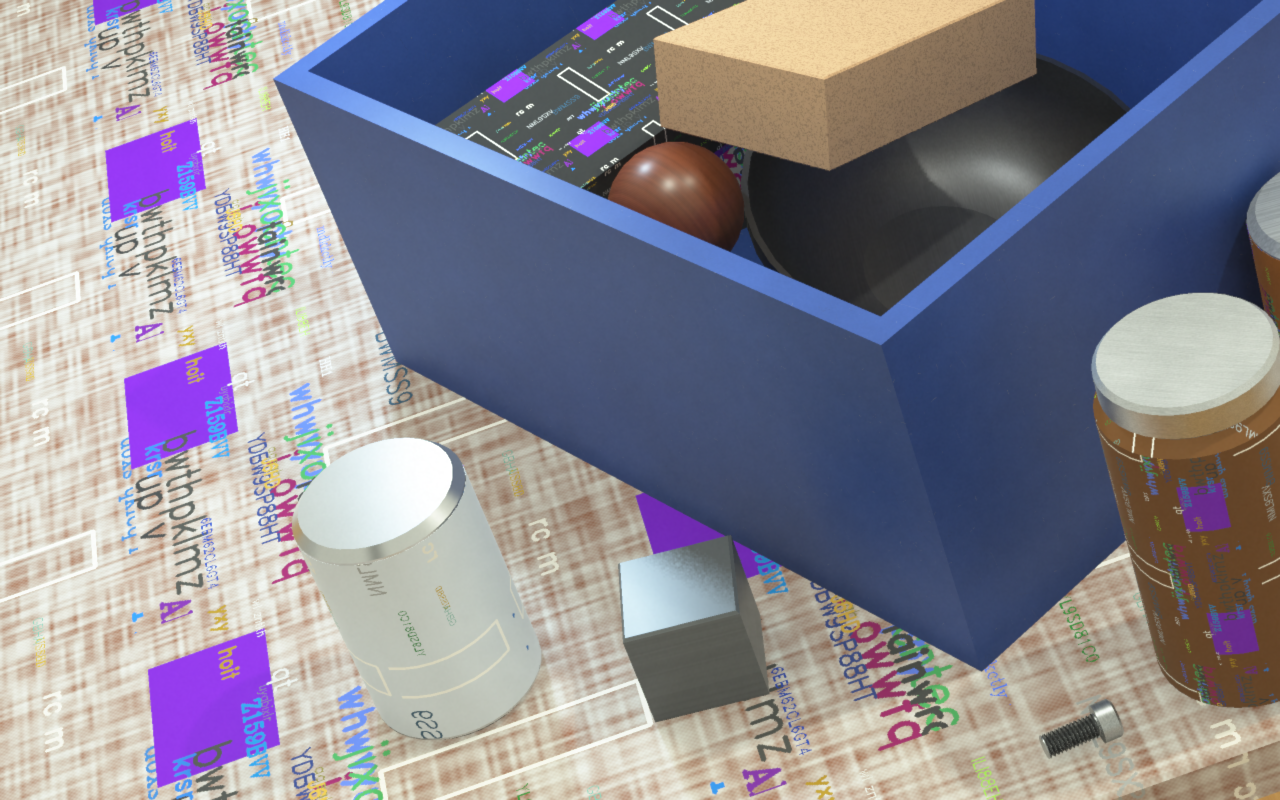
how far away is the ball at pixel column 683, row 191 from the camera in this shot
No need to be exact. -> Around 1.3 m
Which object has the greater depth, the jar at pixel column 1199, row 486 or the point at column 593, row 454? -> The point at column 593, row 454
Now determine: the point at column 790, row 714 or the point at column 13, row 427, which is farther from the camera? -> The point at column 13, row 427
Can you tell me whether the point at column 1229, row 466 or the point at column 710, row 103 is closer to the camera? -> The point at column 1229, row 466
